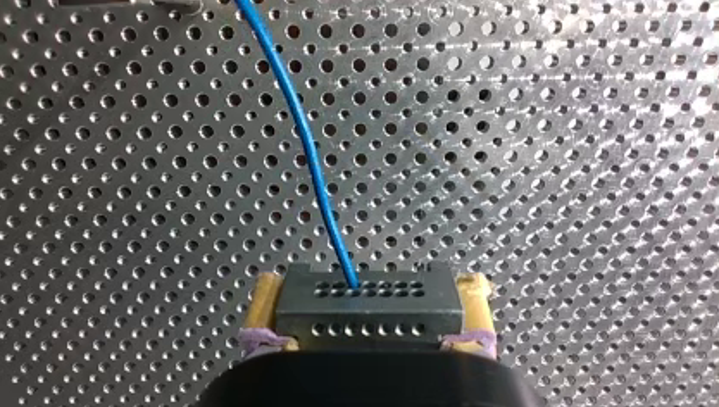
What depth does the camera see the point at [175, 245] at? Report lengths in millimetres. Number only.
366
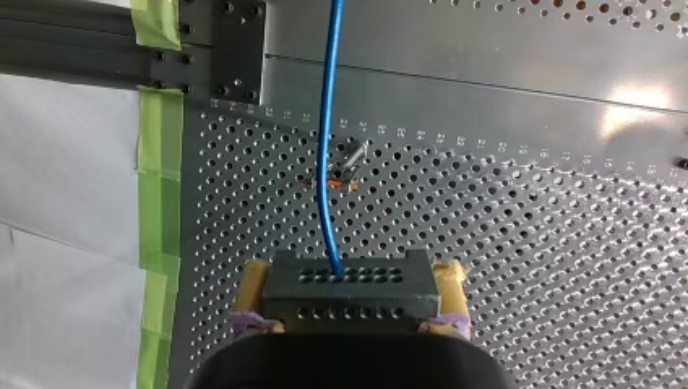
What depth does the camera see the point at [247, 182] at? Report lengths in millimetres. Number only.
534
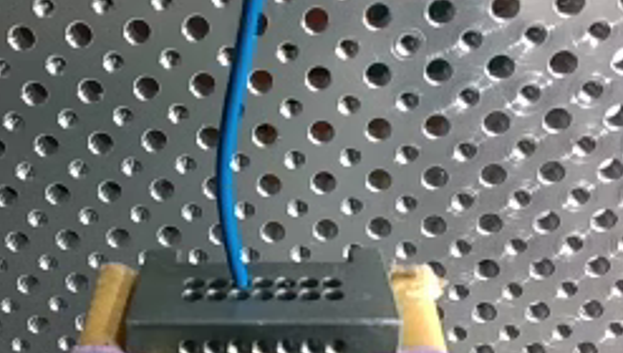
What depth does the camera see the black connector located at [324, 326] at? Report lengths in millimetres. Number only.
112
